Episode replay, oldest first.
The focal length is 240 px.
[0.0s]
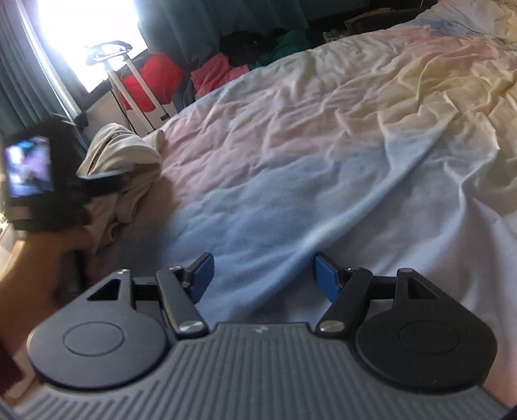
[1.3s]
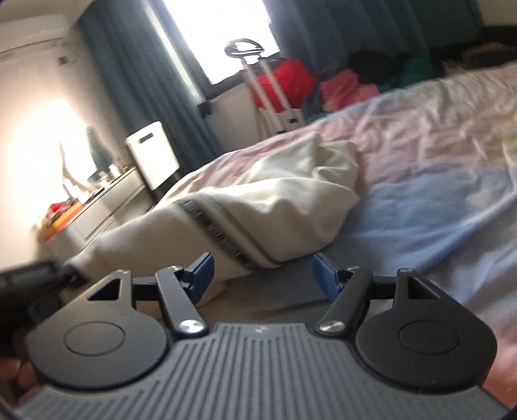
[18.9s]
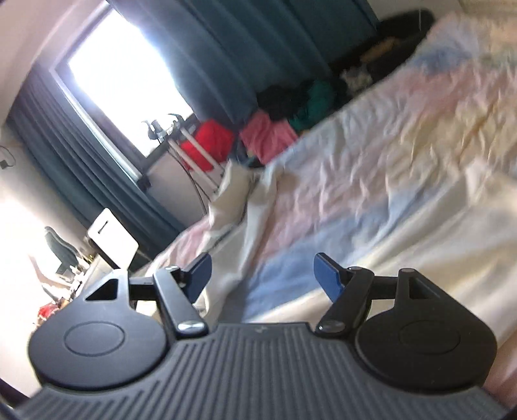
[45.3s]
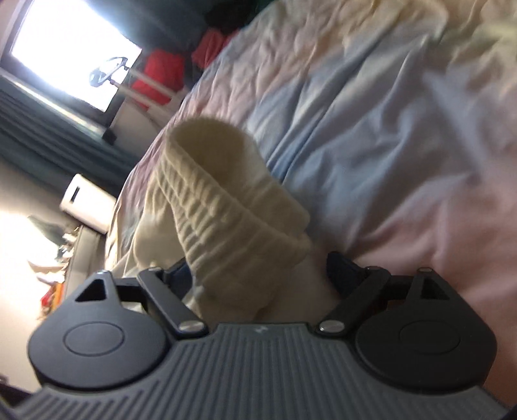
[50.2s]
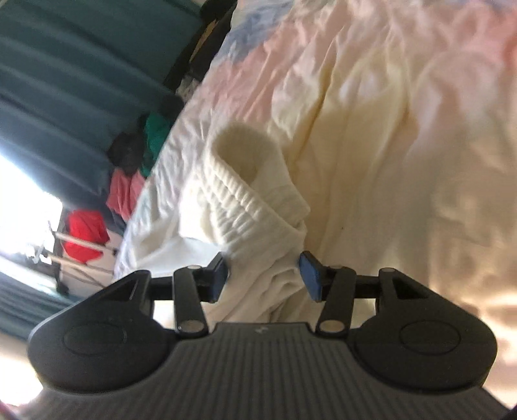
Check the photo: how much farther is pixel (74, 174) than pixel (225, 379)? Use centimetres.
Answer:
106.2
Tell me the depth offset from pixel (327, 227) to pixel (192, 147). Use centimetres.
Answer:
24.6
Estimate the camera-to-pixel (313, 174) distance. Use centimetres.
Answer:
22.5
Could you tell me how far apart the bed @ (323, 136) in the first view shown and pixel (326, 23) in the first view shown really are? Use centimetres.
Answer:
138.7
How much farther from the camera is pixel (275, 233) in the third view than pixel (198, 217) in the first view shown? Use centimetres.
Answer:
28.3
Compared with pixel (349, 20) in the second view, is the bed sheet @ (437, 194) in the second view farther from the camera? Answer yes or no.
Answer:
no
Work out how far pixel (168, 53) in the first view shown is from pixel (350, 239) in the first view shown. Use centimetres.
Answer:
146.7
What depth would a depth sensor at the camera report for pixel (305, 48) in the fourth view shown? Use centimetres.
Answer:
29.1
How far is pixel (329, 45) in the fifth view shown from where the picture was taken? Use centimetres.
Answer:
26.5
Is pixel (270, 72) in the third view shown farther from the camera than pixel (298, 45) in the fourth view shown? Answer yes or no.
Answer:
yes
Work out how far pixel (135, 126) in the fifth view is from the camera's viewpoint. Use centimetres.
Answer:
117.1
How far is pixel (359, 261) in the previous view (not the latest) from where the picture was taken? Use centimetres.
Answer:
13.0
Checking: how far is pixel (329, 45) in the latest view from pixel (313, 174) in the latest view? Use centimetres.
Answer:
19.3
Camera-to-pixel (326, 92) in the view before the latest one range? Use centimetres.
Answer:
21.2
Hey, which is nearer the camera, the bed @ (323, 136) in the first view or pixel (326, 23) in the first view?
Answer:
bed @ (323, 136) in the first view
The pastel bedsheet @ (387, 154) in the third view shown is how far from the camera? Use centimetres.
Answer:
46.6
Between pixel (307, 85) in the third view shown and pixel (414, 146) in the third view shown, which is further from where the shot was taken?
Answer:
pixel (307, 85) in the third view shown
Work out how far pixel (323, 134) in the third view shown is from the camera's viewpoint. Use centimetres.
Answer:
68.4
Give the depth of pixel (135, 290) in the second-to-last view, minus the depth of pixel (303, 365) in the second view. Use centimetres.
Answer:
3.7
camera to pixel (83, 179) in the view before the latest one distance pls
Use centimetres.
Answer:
127.4
